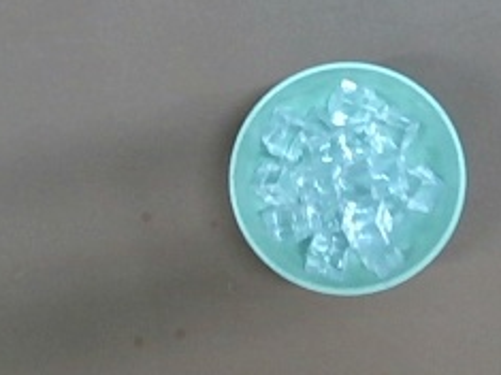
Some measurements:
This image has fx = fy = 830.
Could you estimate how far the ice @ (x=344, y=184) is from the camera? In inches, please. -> around 19.2 inches
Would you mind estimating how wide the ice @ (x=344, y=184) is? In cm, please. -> around 10.0 centimetres
